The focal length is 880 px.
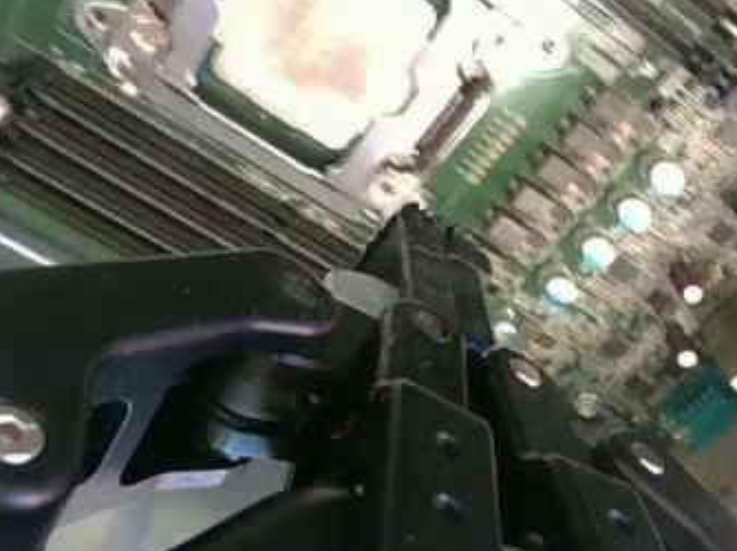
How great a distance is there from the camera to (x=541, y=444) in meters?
0.107

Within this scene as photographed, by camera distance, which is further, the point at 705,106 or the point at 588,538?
the point at 705,106

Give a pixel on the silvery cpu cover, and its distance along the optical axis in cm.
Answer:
(135, 18), 20.8 cm

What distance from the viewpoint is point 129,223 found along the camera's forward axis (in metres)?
0.238

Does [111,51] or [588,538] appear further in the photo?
[111,51]

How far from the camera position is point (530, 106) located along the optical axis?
0.223 metres

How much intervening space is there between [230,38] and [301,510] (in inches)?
5.88

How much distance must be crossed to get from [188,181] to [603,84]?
0.358 feet

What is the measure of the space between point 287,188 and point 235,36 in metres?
0.044

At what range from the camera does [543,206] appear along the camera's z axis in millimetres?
230

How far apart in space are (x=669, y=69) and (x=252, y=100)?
0.103 meters

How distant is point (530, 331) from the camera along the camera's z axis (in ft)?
0.839

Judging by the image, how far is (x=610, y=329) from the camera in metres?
0.257

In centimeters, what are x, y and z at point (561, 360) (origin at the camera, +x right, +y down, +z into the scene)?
(5.8, 2.6, 26.2)

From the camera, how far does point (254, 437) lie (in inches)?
4.23

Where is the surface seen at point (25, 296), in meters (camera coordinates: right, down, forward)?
(-0.033, 0.002, 0.085)

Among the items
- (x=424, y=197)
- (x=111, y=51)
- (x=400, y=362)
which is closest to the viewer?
(x=400, y=362)

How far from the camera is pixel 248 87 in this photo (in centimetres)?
21.3
